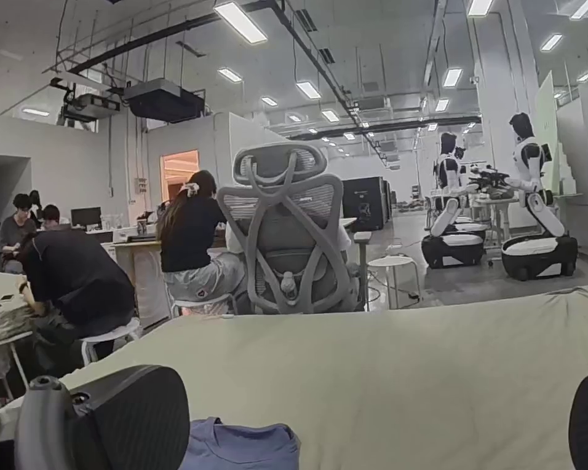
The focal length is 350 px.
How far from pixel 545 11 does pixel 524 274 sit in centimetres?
589.2

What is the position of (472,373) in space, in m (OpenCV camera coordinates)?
(0.378, 0.318, 0.669)

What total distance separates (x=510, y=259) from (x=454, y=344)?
235.7cm

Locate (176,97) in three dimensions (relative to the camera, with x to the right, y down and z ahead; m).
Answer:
(-2.419, -2.604, 6.402)

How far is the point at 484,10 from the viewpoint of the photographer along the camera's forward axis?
3628 mm

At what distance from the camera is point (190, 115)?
7173 millimetres

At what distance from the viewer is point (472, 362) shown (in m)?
0.715

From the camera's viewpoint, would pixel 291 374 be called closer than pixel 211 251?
Yes

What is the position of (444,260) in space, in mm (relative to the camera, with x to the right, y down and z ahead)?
(1661, 309, 3653)

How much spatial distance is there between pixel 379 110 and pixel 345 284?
729.3cm

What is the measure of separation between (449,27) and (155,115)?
6.337m

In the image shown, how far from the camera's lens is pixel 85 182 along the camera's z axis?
6710 millimetres

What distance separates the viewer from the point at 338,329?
1109mm

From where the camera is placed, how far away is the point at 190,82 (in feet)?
23.678

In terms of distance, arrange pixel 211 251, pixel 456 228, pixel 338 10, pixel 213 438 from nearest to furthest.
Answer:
pixel 213 438, pixel 211 251, pixel 456 228, pixel 338 10

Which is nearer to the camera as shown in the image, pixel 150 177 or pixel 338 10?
pixel 338 10

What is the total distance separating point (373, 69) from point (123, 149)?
5961 millimetres

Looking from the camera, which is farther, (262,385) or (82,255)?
(82,255)

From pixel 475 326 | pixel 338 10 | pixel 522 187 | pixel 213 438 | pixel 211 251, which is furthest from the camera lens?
pixel 338 10

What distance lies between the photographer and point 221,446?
57.0 centimetres

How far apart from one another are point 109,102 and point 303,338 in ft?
24.315

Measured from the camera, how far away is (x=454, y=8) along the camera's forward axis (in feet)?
17.482

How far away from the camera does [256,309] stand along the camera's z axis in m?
1.646
